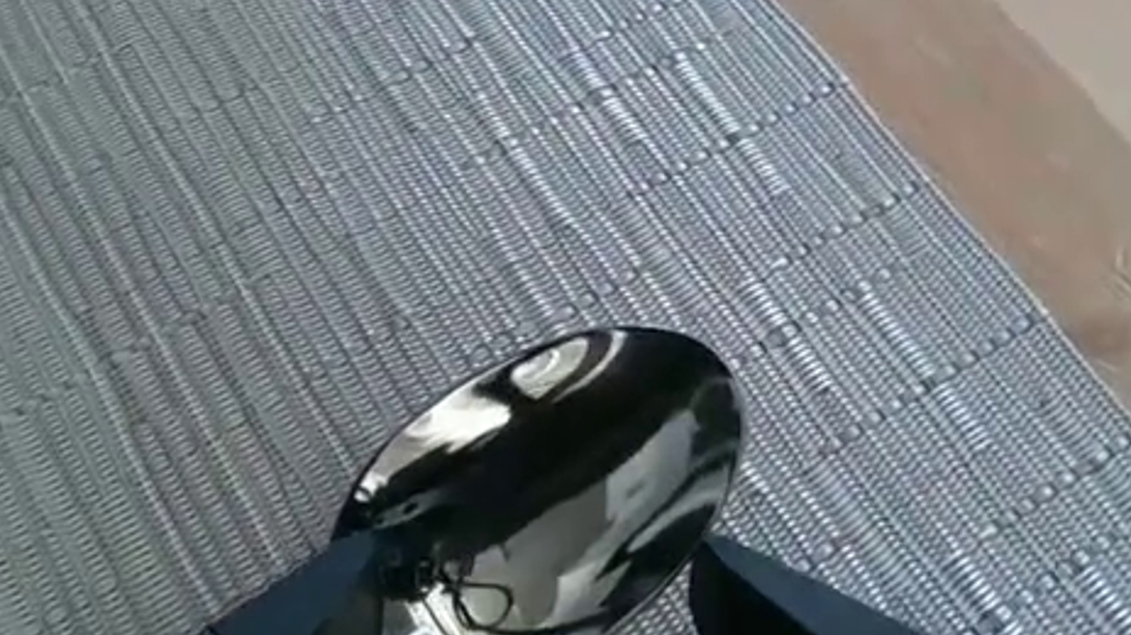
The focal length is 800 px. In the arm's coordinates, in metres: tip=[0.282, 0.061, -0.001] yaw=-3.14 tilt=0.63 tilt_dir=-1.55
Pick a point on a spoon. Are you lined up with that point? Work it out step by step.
Spoon: at (543, 506)
Where the gripper would land, going straight down: (540, 569)
Gap right in the image ≈ 0.000 m
Gap up in the image ≈ 0.008 m
Image right, in the arm's axes = (cos(yaw), sin(yaw)) = (cos(-3.14), sin(-3.14)) = (-1.000, -0.002)
Image up, in the arm's axes = (-sin(yaw), cos(yaw)) = (0.002, -1.000)
Move = gap right · image right + gap up · image up = 0.000 · (-1.000, -0.002) + 0.008 · (0.002, -1.000) = (0.000, -0.008) m
Goal = tip + move = (0.282, 0.061) + (0.000, -0.008) = (0.282, 0.053) m
Length of the move = √(0.000² + (-0.008)²) = 0.008 m
Lined up (within 0.02 m)? 0.008 < 0.02, so yes
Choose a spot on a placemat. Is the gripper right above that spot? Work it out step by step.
Placemat: at (57, 311)
Where the gripper would land, going straight down: (540, 569)
Gap right in the image ≈ -0.081 m
Gap up in the image ≈ 0.043 m
Image right, in the arm's axes = (cos(yaw), sin(yaw)) = (cos(-3.14), sin(-3.14)) = (-1.000, -0.002)
Image up, in the arm's axes = (-sin(yaw), cos(yaw)) = (0.002, -1.000)
Move = gap right · image right + gap up · image up = -0.081 · (-1.000, -0.002) + 0.043 · (0.002, -1.000) = (0.081, -0.043) m
Goal = tip + move = (0.282, 0.061) + (0.081, -0.043) = (0.363, 0.018) m
Length of the move = √(0.081² + (-0.043)²) = 0.092 m
Lined up (within 0.02 m)? 0.092 ≥ 0.02, so no
